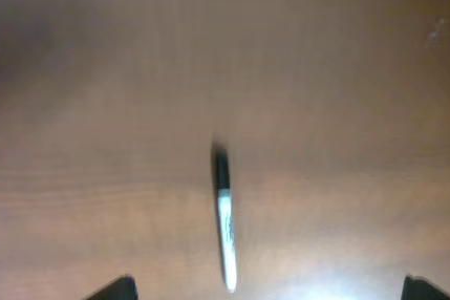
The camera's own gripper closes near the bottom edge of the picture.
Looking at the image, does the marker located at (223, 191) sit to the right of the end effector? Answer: No.
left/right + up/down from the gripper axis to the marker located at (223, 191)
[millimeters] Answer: 49 millimeters left, 86 millimeters down.
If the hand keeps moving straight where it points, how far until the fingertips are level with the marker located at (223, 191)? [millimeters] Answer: About 220 millimeters.
